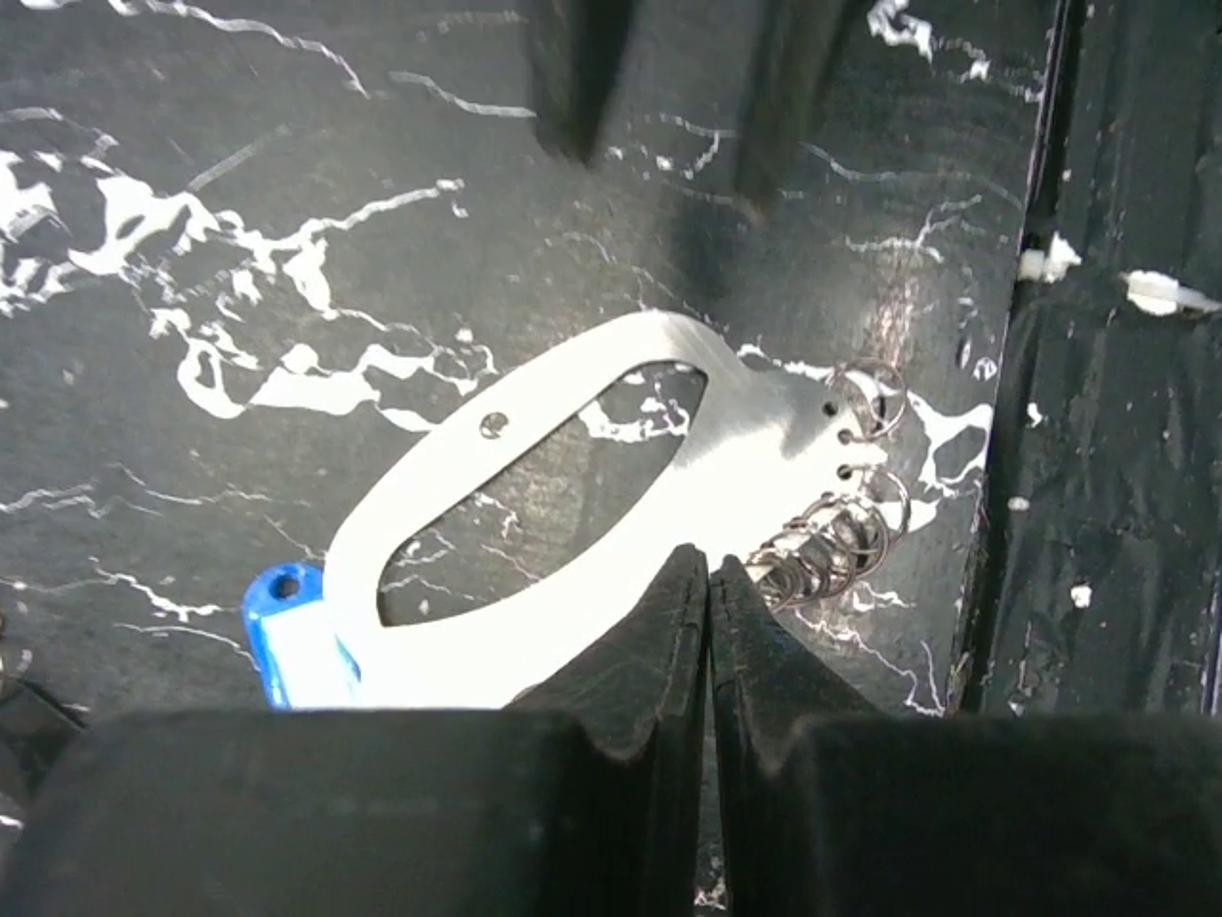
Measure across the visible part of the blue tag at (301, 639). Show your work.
Physical span ~ 1.9 cm
Opposite edges: (255, 655), (331, 630)
Span in the image = sqrt((331 - 255)**2 + (655 - 630)**2) = 80 px
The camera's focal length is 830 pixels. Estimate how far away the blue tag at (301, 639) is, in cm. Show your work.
Distance = focal length * physical span / span in the image = 830 * 1.9 / 80 = 19.7 cm
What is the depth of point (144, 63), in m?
0.225
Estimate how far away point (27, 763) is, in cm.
19.8
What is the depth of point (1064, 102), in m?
0.242
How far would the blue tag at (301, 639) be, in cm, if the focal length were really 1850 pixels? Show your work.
Distance = focal length * physical span / span in the image = 1850 * 1.9 / 80 = 43.9 cm
